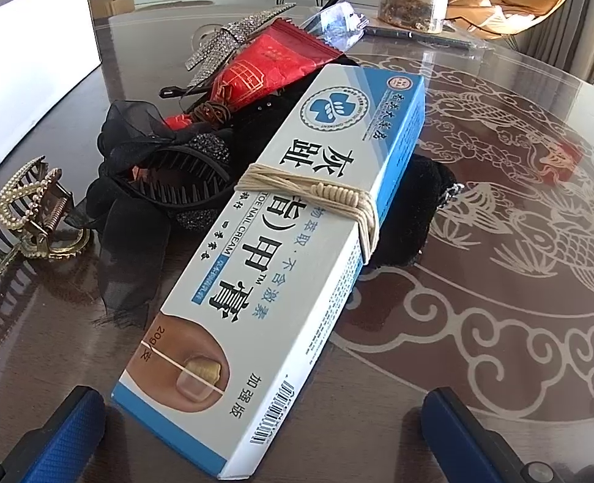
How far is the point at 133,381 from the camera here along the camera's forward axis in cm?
8.6

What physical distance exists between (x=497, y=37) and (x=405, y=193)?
6.752 ft

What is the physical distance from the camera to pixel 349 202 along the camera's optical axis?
0.096 metres

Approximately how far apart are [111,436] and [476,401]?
4.89 inches

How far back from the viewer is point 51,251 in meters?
0.131

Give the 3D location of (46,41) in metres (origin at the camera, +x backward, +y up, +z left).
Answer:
(-0.210, 0.160, 0.182)

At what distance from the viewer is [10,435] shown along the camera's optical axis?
89mm

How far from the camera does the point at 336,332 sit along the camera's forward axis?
5.08 inches

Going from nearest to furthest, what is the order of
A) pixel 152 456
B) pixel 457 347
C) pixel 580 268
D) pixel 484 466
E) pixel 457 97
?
1. pixel 484 466
2. pixel 152 456
3. pixel 457 347
4. pixel 580 268
5. pixel 457 97

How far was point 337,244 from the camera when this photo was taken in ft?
0.307

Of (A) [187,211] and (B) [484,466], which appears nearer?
(B) [484,466]

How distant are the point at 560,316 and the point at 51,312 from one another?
0.220 m

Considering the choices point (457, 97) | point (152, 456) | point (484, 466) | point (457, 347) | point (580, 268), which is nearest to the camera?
point (484, 466)

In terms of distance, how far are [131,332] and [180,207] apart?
4.9cm

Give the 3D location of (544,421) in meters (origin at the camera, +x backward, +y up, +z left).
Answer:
(-0.108, -0.064, -0.096)

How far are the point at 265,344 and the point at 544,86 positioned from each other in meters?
0.481

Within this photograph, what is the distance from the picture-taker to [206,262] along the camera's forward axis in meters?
0.100

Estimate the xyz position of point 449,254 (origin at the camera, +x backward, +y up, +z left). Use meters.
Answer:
(-0.158, -0.005, -0.068)

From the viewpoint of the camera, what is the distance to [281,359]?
81 mm

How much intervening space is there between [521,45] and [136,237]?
114.00 inches

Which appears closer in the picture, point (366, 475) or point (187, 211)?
point (366, 475)

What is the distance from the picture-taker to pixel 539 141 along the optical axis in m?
0.251

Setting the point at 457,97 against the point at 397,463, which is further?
the point at 457,97
